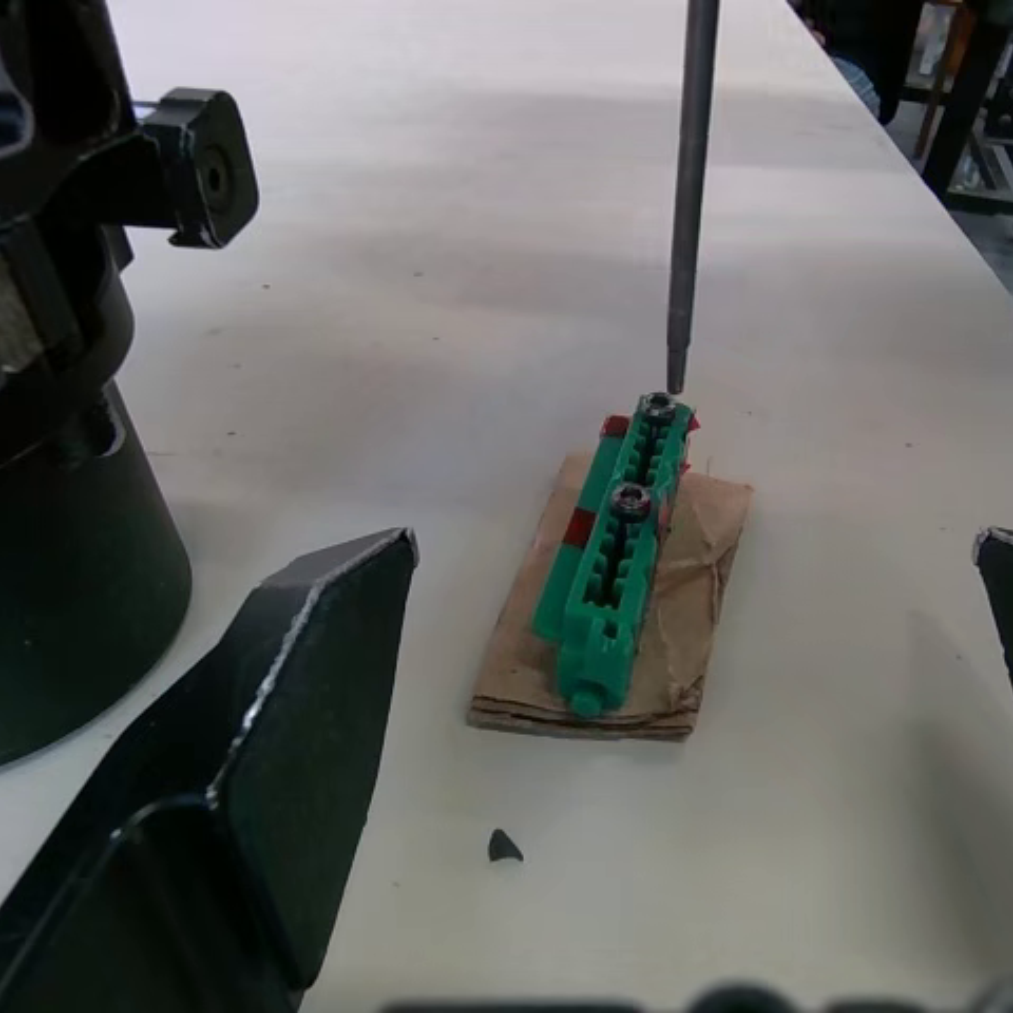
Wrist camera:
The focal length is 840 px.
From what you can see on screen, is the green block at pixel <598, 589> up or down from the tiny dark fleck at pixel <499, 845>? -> up
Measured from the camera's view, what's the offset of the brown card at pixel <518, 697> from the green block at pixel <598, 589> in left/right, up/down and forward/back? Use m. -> left by 0.010 m, down by 0.014 m, back by 0.002 m
